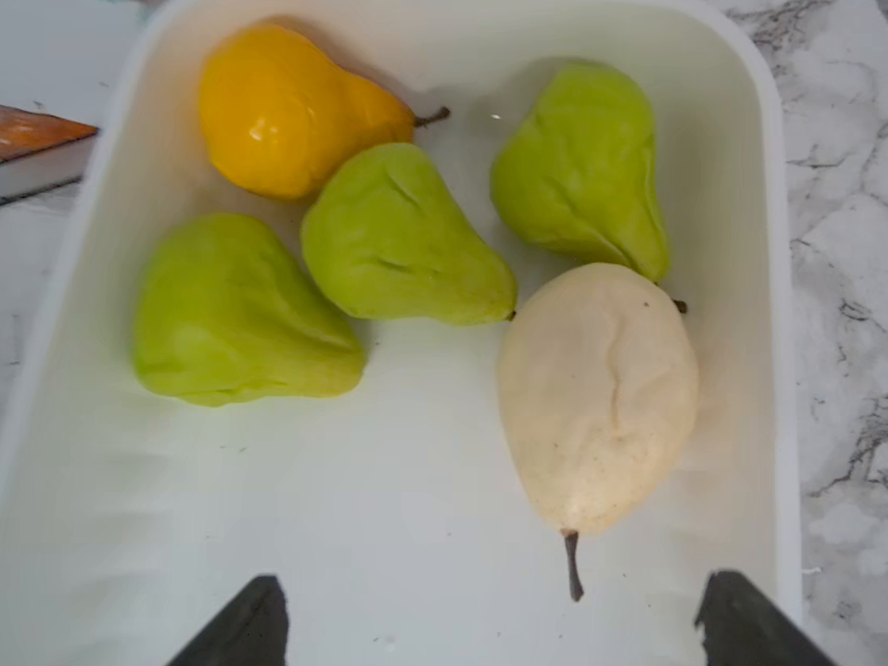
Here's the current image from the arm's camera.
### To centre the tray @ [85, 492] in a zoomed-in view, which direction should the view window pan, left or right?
left

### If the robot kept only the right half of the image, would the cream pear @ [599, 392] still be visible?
yes

